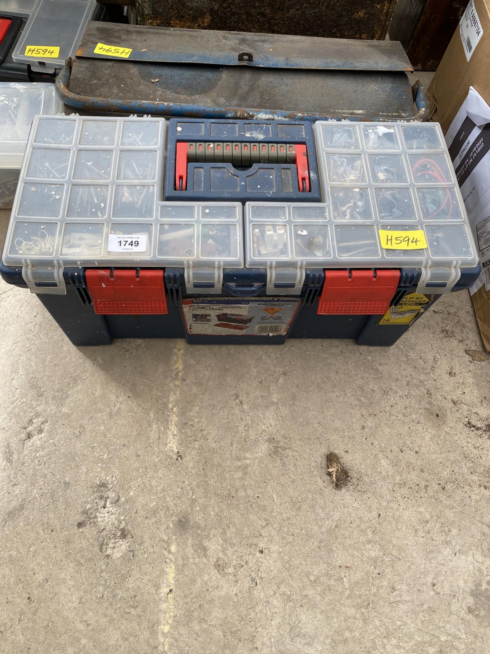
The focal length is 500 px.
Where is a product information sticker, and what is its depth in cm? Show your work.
Position in the image: (238, 316)
Endpoints: (183, 316), (293, 316)
Apparent size = 293 − 183 = 110 px
Actual size ≈ 14.4 cm
Depth = focal length × actual size / apparent size = 500 × 14.4 / 110 = 65.5 cm
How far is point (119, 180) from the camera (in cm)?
59.8
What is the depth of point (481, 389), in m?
0.751
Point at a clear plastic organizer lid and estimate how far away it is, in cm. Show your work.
Position in the image: (353, 236)
Endpoints: (245, 230), (472, 240)
Apparent size = √((472 − 245)² + (240 − 230)²) = 227 px
Actual size ≈ 26.6 cm
Depth = focal length × actual size / apparent size = 500 × 26.6 / 227 = 58.6 cm
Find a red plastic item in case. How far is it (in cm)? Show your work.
Position in the image: (358, 292)
Endpoints: (320, 297), (397, 286)
Apparent size = √((397 − 320)² + (297 − 286)²) = 78 px
Actual size ≈ 9.2 cm
Depth = focal length × actual size / apparent size = 500 × 9.2 / 78 = 59.0 cm
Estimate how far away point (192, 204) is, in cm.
58.7
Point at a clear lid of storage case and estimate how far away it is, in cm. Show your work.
Position in the image: (381, 201)
Endpoints: (246, 211), (460, 196)
Apparent size = √((460 − 246)² + (211 − 196)²) = 215 px
Actual size ≈ 26.1 cm
Depth = focal length × actual size / apparent size = 500 × 26.1 / 215 = 60.7 cm
